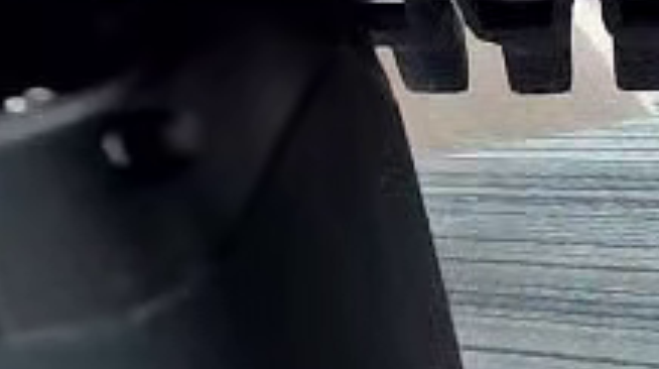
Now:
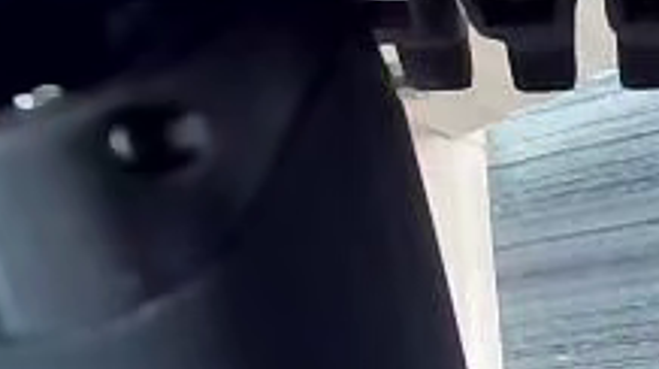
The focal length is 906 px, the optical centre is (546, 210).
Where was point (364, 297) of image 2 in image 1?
on the gripper
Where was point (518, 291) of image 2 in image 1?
hidden
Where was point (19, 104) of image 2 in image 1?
on the gripper
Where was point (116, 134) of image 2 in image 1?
on the gripper
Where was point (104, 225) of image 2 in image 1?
on the gripper
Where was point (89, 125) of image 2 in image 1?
on the gripper
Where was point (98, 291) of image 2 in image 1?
on the gripper
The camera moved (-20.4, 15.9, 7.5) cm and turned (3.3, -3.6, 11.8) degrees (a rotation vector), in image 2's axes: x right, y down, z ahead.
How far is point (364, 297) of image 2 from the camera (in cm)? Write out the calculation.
In image 1: it moves with the camera, so can't triangulate
Depth ≈ 6.0 cm
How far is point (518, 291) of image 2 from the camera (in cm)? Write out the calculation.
In image 1: hidden, so can't triangulate
Depth ≈ 65.5 cm
